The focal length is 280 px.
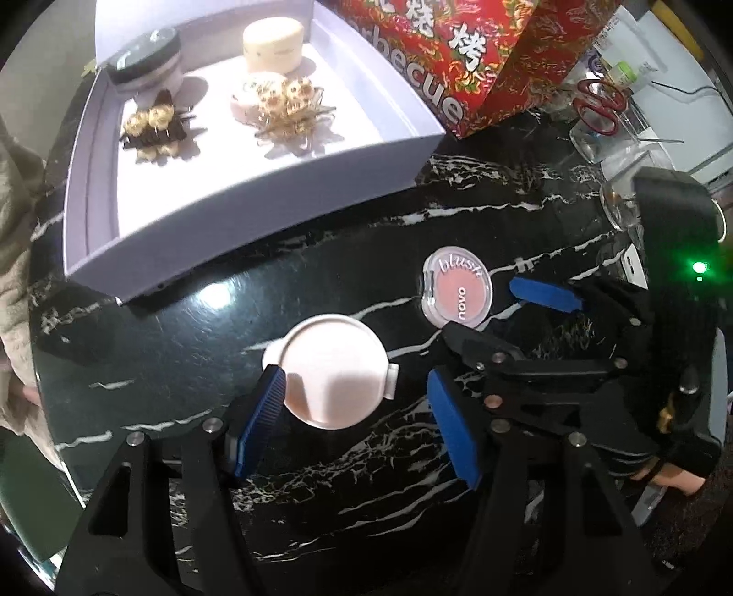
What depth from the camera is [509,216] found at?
210 mm

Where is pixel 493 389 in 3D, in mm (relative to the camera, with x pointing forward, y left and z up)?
(106, -58, -41)

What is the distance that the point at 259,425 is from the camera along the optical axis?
3.16 inches

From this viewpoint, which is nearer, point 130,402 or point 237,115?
point 130,402

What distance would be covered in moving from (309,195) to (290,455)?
14.7 centimetres

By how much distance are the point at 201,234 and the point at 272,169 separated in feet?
0.165

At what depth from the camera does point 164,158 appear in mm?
156

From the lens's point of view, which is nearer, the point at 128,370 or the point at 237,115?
the point at 128,370

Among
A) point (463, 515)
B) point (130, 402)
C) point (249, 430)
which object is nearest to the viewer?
point (249, 430)

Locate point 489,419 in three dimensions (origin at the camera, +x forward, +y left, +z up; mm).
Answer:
(75, -41, -39)

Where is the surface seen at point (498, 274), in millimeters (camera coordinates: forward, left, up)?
(195, -106, 15)

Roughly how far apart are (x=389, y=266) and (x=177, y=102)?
233mm

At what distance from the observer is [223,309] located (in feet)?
0.496

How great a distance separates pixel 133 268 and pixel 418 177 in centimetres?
19.8

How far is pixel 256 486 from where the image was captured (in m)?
0.132

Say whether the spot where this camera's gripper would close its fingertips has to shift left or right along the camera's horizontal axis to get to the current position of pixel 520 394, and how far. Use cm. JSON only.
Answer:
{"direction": "right", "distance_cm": 6.8}

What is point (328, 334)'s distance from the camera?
0.141m

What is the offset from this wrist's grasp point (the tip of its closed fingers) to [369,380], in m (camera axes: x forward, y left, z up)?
(0.009, -0.006, -0.009)

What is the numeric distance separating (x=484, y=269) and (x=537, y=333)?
0.251ft

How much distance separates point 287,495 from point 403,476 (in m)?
0.074

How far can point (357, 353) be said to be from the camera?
0.142 metres

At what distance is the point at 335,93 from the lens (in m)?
0.197

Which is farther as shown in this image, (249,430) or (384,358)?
(384,358)

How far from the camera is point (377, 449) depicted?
0.500ft

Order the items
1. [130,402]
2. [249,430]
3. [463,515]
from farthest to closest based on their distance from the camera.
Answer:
[463,515], [130,402], [249,430]

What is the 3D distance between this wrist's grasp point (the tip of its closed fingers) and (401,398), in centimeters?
5.0

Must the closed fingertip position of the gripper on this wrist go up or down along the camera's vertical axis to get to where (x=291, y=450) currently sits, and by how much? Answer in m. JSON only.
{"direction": "down", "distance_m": 0.056}
